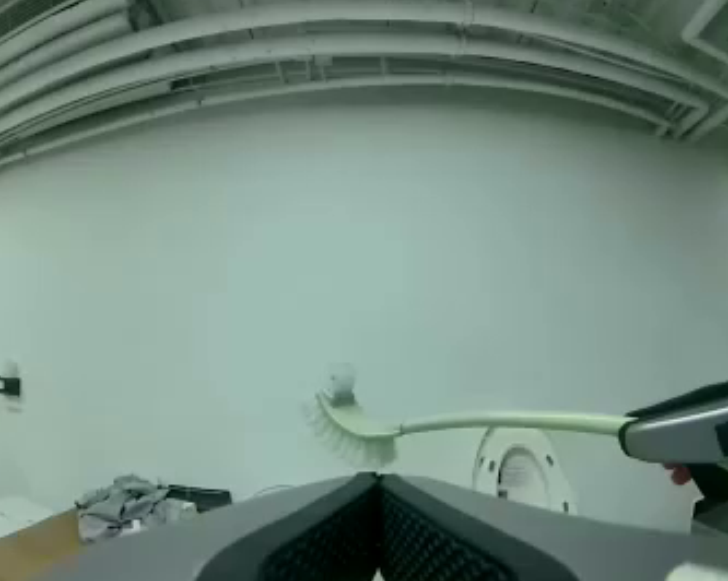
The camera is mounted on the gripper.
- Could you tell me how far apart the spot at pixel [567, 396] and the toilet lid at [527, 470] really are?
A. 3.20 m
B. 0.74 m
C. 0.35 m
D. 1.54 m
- C
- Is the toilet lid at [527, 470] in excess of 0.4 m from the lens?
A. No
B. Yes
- B
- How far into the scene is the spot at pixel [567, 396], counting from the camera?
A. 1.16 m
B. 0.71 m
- A
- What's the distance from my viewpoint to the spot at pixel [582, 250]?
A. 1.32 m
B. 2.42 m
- A
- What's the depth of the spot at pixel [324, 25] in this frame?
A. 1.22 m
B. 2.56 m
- A
